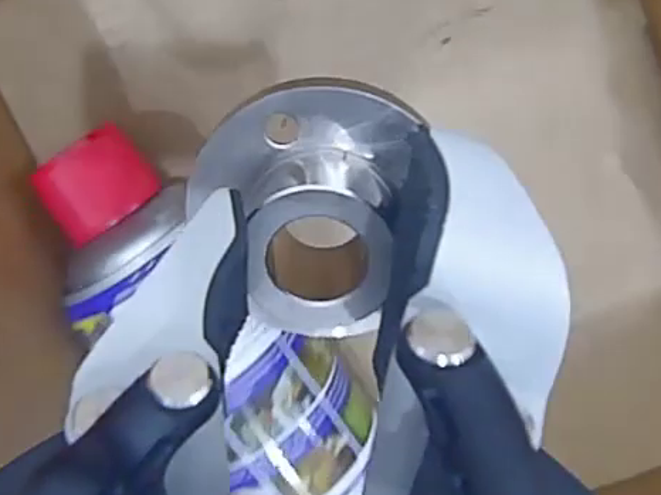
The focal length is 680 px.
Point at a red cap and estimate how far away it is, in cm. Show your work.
Pixel: (98, 180)
Edge pixels: (52, 214), (138, 152)
Size in pixels = √((138 - 52)² + (214 - 152)²) = 106 px
Physical size ≈ 3.2 cm
Depth = focal length × physical size / size in pixels = 680 × 3.2 / 106 = 20.5 cm
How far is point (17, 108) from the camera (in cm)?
24.4
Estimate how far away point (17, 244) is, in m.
0.210
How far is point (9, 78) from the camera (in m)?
0.241
